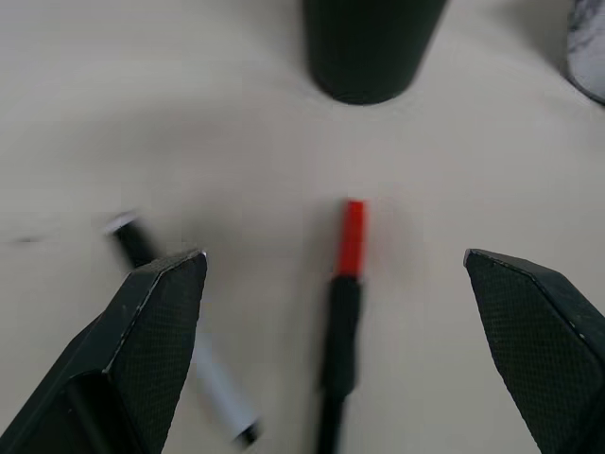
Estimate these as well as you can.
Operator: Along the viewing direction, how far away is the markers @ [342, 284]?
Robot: Approximately 152 millimeters.
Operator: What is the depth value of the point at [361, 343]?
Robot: Approximately 147 millimeters.
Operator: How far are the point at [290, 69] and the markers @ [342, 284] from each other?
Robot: Approximately 123 millimeters.
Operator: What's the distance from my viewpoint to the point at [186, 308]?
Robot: Approximately 87 millimeters.
